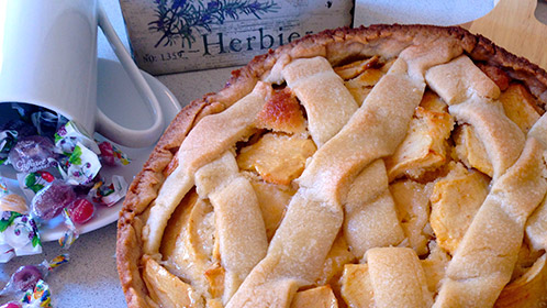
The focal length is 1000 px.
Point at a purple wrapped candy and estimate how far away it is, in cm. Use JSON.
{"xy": [33, 154], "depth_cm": 55.5}
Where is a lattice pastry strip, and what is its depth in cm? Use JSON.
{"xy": [304, 238], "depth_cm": 48.9}
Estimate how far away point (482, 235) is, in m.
0.48
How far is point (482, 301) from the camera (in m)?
0.47
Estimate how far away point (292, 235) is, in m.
0.49
